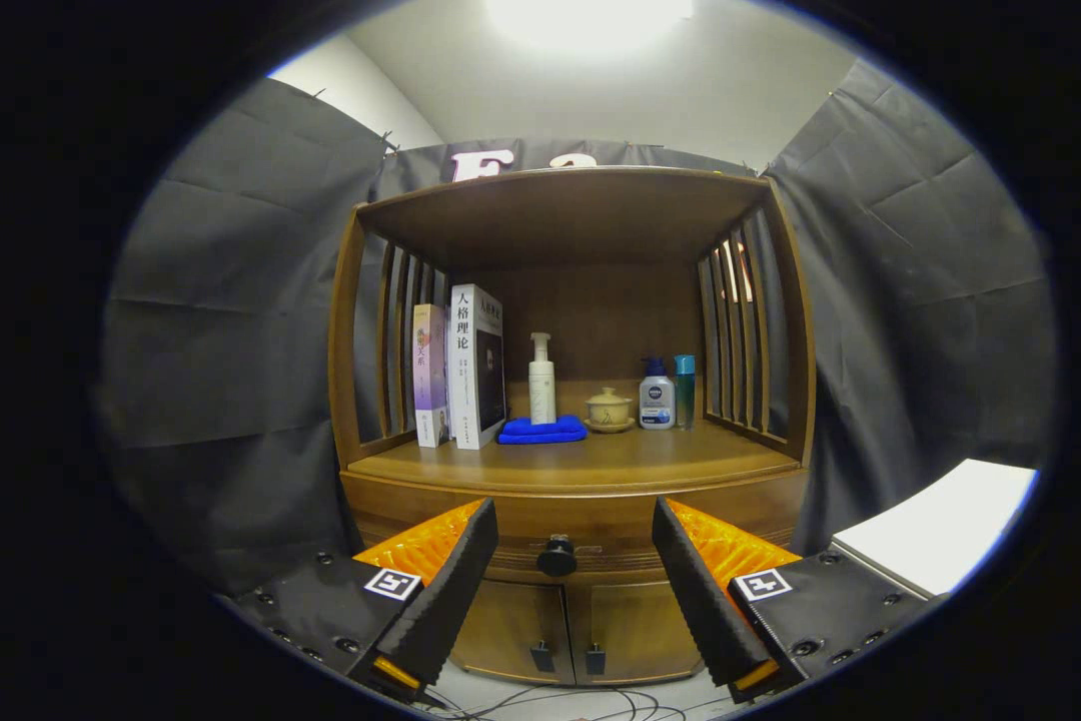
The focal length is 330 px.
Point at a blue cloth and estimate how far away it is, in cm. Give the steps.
Pixel: (519, 434)
Edge pixels: (499, 433), (585, 427)
Size in the image = sqrt((585 - 499)^2 + (433 - 427)^2) = 86 px
Physical size ≈ 13.2 cm
Distance from the camera = focal length * physical size / size in the image = 330 * 13.2 / 86 = 50.7 cm
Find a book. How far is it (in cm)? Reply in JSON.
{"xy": [475, 356], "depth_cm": 45.6}
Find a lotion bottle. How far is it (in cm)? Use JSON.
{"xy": [542, 367], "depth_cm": 55.3}
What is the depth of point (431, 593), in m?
0.063
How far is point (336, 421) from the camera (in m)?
0.305
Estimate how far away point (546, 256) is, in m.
0.593
